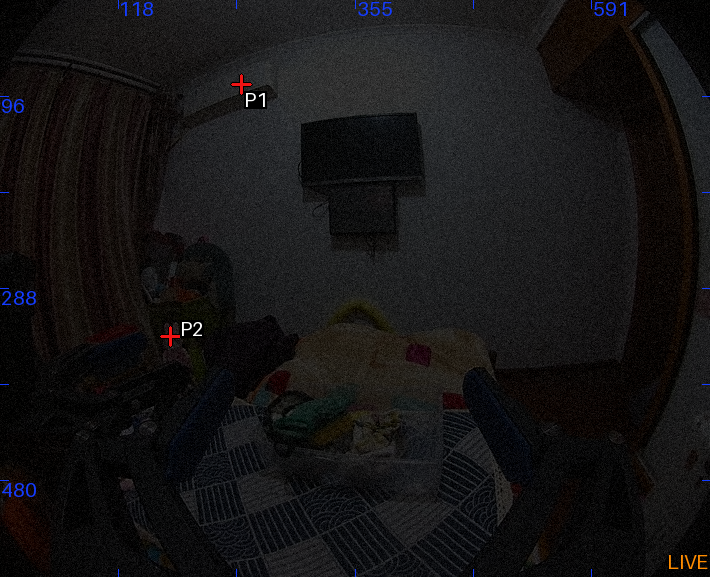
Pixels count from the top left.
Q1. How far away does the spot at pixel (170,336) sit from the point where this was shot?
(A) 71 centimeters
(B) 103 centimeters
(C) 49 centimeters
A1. (B)

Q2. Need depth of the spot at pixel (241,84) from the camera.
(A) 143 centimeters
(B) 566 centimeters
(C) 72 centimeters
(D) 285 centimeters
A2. (A)

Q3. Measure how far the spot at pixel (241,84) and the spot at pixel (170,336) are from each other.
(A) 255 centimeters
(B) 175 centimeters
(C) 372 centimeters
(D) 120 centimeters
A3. (B)

